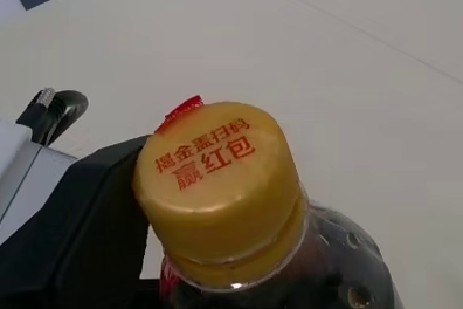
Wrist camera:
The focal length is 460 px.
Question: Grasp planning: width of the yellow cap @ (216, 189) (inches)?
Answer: The yellow cap @ (216, 189): about 1.0 inches.

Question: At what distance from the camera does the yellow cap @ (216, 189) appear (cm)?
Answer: Depth: 7.5 centimeters.

